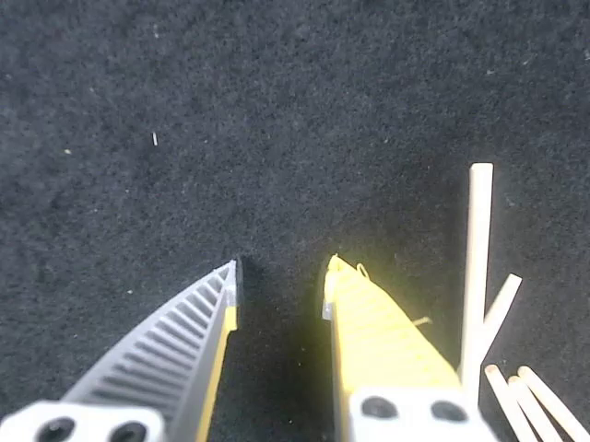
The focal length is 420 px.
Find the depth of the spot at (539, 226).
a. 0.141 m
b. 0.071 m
a
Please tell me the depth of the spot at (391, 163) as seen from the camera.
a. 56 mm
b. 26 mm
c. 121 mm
c
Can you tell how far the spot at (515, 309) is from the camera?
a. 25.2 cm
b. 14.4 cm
b
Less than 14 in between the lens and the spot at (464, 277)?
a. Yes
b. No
a
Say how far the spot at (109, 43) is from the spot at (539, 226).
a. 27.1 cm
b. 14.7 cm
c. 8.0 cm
b
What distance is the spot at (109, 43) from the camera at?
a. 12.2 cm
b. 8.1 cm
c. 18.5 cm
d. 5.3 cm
a
